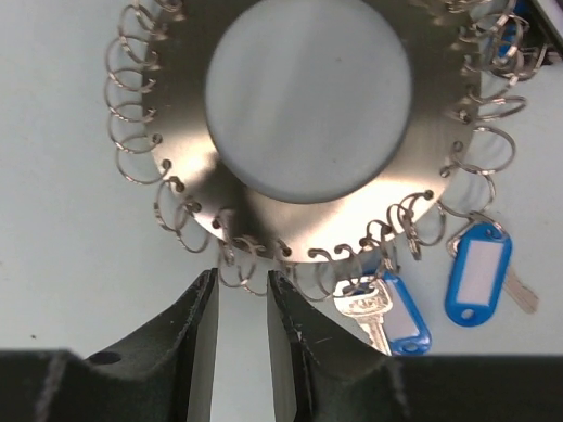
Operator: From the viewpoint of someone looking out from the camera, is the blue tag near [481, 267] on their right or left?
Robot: right
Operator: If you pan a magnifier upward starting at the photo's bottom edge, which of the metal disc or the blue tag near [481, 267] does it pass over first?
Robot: the blue tag
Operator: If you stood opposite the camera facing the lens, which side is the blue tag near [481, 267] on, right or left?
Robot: left
